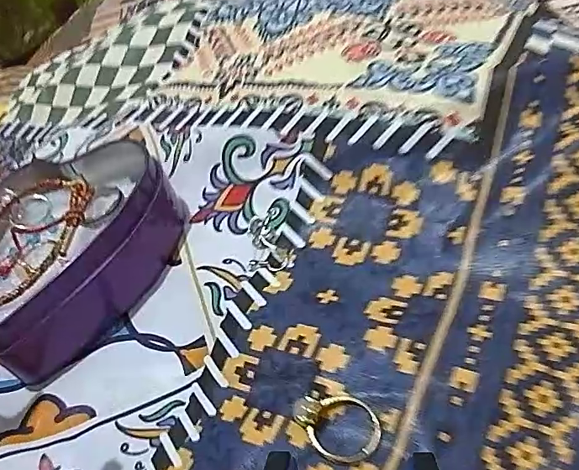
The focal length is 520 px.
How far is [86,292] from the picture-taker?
0.176m

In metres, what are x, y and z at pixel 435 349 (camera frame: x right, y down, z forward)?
(0.044, 0.034, 0.148)

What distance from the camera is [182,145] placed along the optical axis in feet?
0.775

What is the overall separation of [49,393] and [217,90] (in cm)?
15.3

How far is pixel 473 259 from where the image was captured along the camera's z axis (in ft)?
0.549

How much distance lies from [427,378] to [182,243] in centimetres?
11.2

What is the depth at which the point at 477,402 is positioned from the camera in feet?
0.437

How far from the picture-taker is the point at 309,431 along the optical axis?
0.462ft

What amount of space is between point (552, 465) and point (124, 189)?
0.575 ft

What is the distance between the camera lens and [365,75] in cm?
21.1

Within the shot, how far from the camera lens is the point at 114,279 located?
0.183m

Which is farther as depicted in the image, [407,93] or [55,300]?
[407,93]

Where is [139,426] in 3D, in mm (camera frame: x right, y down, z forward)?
(-51, 61, 157)

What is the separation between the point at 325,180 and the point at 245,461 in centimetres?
11.0

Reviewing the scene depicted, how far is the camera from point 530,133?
177 millimetres

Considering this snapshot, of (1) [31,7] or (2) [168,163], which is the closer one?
(2) [168,163]

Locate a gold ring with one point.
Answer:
(347, 430)

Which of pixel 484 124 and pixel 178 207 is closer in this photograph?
pixel 484 124
